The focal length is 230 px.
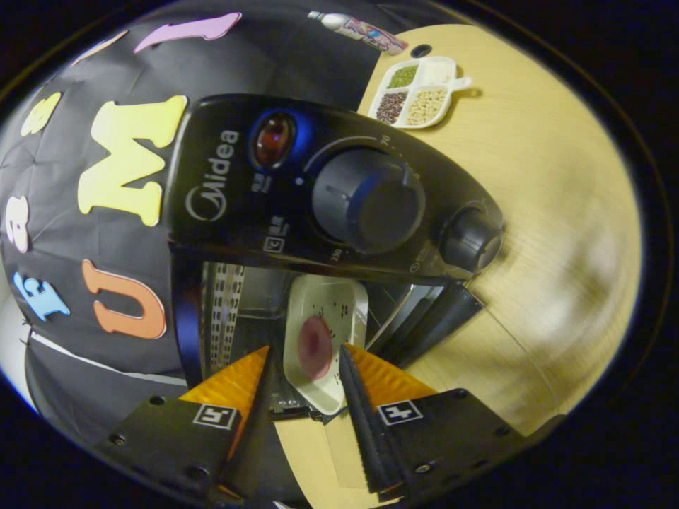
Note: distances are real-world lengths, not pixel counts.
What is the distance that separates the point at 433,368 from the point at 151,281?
0.63m

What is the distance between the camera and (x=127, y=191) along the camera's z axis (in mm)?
323

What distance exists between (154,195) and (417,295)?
1.742 feet

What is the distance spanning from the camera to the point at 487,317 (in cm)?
15.3

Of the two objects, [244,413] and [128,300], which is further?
[128,300]

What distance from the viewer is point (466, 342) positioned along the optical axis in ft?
0.54

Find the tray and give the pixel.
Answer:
[334, 304]

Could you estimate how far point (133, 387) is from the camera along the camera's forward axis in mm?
356

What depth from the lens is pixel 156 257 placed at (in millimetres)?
417

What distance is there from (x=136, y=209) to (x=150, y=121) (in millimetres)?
238

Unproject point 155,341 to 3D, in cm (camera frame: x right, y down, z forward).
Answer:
(-58.3, 32.7, 50.5)

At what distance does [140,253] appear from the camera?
1.284 feet

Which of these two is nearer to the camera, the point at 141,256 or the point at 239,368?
the point at 239,368

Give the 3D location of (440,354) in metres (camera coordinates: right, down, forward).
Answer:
(0.101, 0.105, 0.181)

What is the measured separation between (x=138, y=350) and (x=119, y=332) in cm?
11.4

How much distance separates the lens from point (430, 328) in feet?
0.56

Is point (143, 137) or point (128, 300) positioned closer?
point (143, 137)

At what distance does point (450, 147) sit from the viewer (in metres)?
0.20
